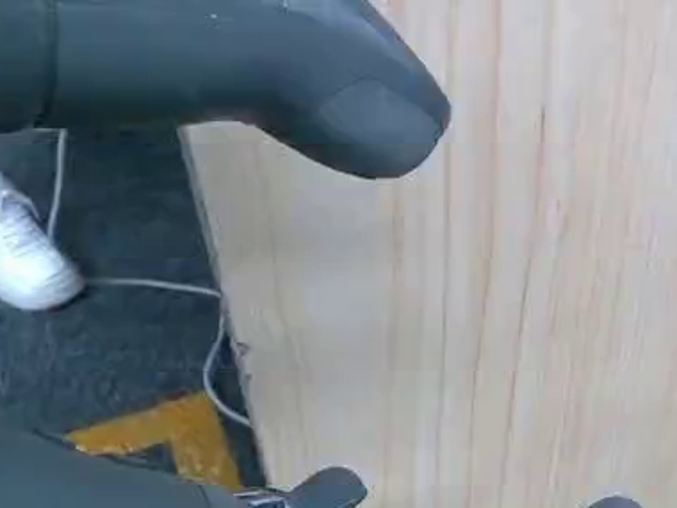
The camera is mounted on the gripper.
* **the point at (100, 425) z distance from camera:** 100.6 cm
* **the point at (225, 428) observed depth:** 97.6 cm
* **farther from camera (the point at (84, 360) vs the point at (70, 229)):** The point at (70, 229)
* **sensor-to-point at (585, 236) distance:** 22.4 cm
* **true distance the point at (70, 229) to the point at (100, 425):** 38.9 cm
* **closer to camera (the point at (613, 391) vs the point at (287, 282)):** The point at (287, 282)
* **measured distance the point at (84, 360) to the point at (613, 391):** 94.2 cm
